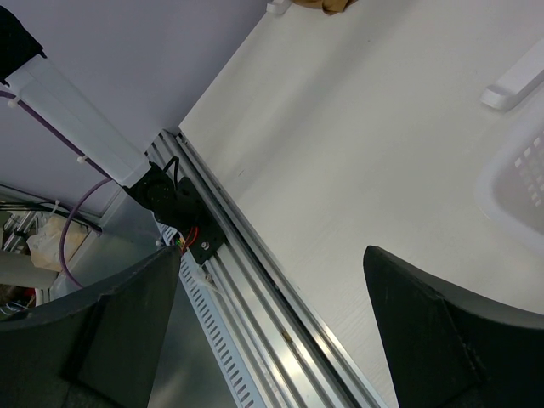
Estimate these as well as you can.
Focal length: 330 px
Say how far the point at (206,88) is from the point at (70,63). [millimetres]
roughly 288 millimetres

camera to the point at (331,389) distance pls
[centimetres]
It's 37.2 centimetres away.

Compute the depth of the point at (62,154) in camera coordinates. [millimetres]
About 737 millimetres.

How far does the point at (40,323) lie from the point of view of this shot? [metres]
Estimated at 0.063 metres.

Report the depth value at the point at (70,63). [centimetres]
Close to 64.2 centimetres.

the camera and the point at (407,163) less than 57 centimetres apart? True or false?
True.

